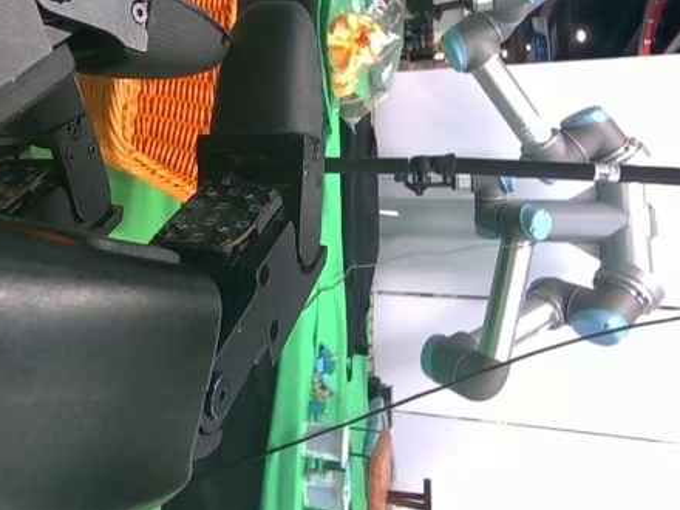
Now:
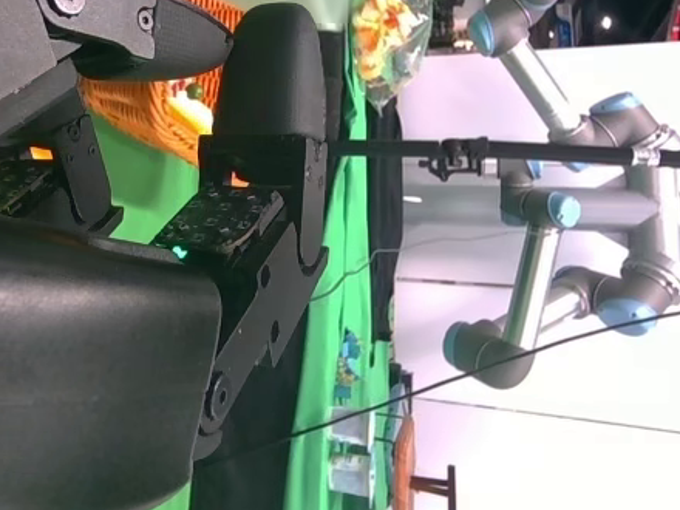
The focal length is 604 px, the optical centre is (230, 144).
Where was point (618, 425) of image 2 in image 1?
[594, 435]
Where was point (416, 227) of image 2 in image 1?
[392, 241]
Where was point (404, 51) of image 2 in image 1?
[379, 67]
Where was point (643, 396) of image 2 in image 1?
[618, 405]
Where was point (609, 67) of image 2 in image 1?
[579, 81]
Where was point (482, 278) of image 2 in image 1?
[460, 291]
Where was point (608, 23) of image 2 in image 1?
[582, 37]
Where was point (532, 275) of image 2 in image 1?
[506, 288]
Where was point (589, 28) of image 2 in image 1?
[564, 42]
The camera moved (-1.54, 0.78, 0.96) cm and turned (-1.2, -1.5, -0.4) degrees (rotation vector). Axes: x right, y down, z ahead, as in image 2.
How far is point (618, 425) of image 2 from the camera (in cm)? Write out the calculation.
Same point in image 1: (594, 435)
Lens distortion: too large to triangulate
Depth by eye: about 160.9 cm
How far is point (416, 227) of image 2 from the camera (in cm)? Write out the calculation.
Same point in image 1: (392, 241)
Lens distortion: small
With the camera's turn undone = (392, 241) rotated by (1.2, 1.5, 0.4) degrees = (408, 230)
Shift in x = 408 - 416 = -8 px, too small to triangulate
Depth by eye: about 163.5 cm
